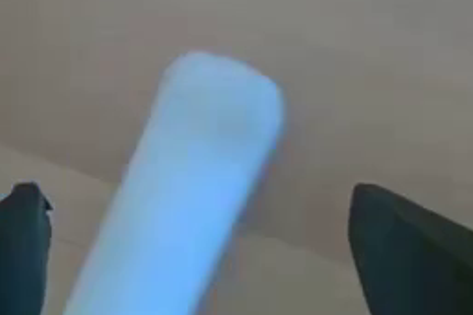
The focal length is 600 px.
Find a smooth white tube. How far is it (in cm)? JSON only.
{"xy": [168, 233], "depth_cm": 12.8}
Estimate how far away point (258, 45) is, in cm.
14.1
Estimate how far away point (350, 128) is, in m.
0.136
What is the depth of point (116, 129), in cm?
15.0
